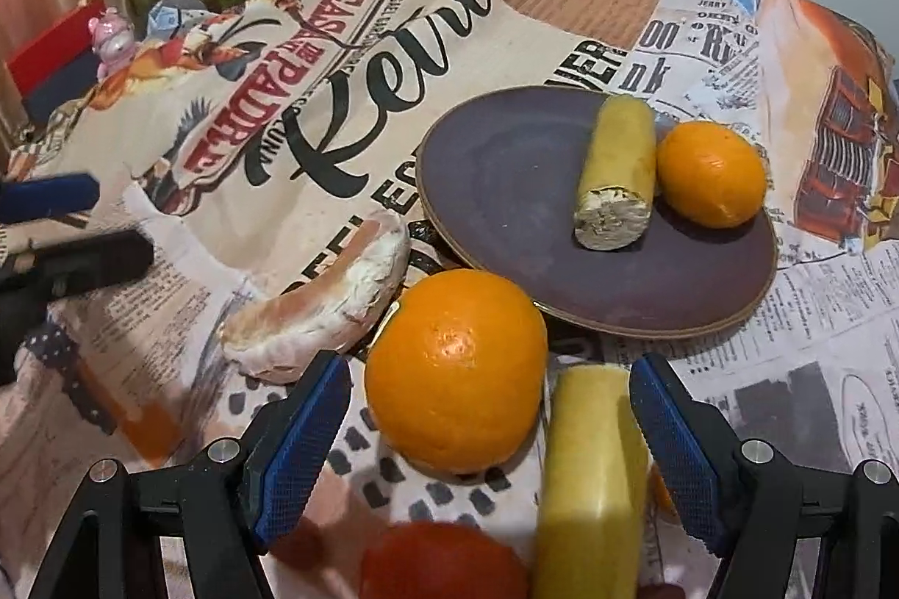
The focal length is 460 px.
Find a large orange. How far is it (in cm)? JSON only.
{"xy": [455, 370], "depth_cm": 11.9}
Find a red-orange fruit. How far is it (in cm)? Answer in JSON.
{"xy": [442, 588], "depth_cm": 9.2}
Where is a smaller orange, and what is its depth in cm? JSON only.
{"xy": [713, 174], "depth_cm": 20.2}
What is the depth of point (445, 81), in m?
0.319
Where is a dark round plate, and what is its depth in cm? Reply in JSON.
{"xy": [502, 192], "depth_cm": 22.8}
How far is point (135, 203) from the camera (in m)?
0.228
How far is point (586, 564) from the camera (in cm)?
10.4
